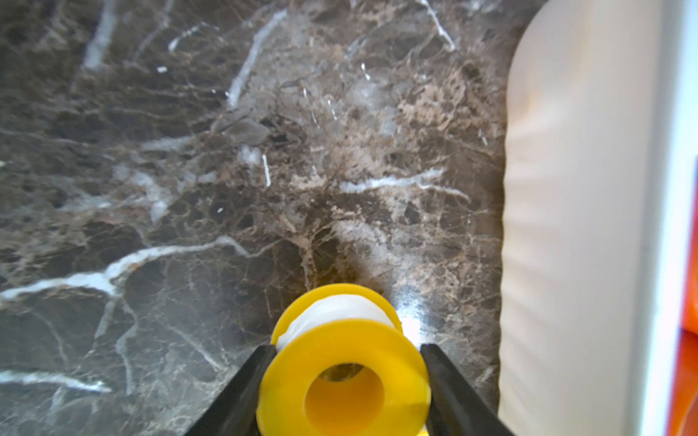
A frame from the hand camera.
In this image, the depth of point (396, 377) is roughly 3.2 inches.
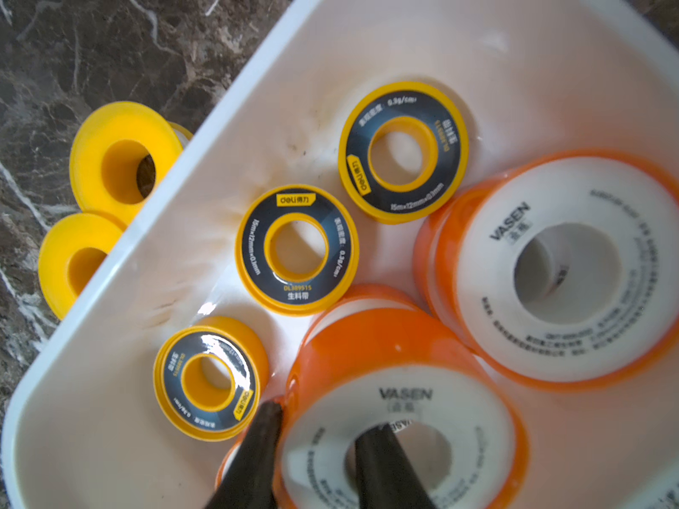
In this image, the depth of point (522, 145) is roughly 4.8 inches.
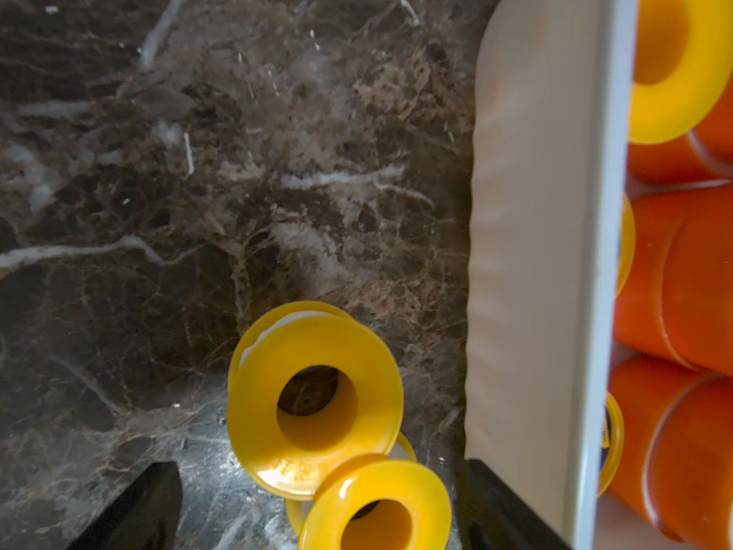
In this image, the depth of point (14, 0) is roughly 3.5 inches.
